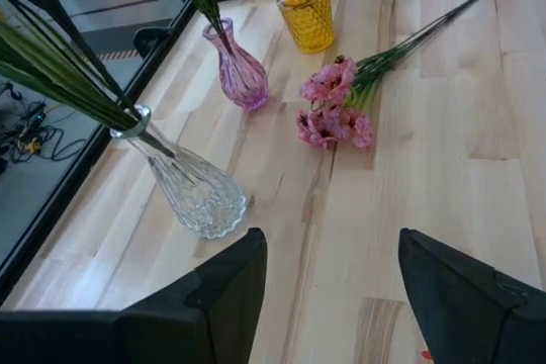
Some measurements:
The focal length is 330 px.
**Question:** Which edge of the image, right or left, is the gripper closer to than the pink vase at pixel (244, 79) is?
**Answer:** right

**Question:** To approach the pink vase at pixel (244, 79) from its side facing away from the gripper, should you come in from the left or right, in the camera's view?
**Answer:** left

